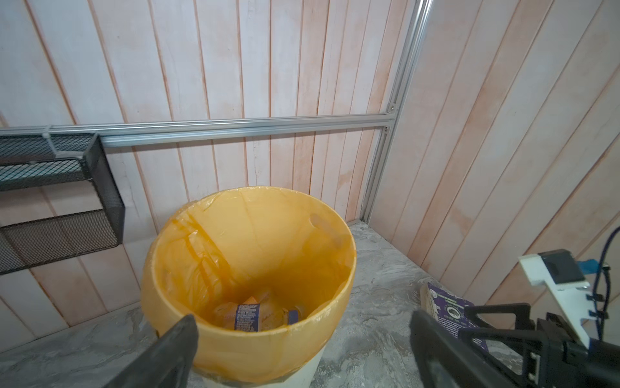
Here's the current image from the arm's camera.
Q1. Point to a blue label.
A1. (250,317)

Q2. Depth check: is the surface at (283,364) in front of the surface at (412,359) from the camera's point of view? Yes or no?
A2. yes

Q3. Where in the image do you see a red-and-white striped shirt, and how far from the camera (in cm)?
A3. no red-and-white striped shirt visible

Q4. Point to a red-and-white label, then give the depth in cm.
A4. no red-and-white label in this image

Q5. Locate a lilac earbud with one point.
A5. can't see any lilac earbud

